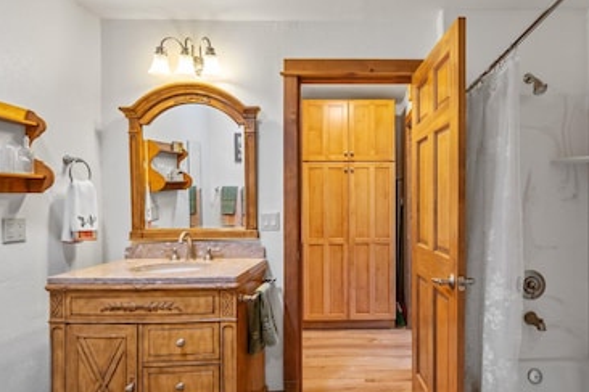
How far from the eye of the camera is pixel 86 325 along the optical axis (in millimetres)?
1891

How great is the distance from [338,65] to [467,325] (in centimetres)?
170

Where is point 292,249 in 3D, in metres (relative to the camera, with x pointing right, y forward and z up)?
(0.01, 2.44, -0.35)

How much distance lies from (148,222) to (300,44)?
4.90 feet

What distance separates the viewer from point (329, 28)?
2.45m

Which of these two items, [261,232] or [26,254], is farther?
[261,232]

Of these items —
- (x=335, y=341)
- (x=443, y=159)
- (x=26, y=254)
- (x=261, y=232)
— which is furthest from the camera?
(x=335, y=341)

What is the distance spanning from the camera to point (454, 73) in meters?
1.54

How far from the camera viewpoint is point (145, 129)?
263 centimetres

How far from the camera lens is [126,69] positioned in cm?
264

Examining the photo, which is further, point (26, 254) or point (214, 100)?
point (214, 100)

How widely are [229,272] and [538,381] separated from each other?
1.68 metres

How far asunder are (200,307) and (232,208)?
82 cm

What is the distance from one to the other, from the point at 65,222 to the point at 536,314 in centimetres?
258

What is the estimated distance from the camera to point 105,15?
8.57ft

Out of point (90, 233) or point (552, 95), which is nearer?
point (552, 95)

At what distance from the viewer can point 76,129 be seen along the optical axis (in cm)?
247

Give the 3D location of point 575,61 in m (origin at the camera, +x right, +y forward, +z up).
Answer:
(1.55, 1.88, 0.74)

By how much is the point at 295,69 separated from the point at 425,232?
1.30 metres

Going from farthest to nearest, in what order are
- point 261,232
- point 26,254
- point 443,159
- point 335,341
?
point 335,341 → point 261,232 → point 26,254 → point 443,159

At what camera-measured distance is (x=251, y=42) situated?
253cm

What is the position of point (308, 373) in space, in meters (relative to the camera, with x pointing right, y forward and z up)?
(0.13, 2.81, -1.33)

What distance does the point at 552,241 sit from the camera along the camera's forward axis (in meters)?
1.86
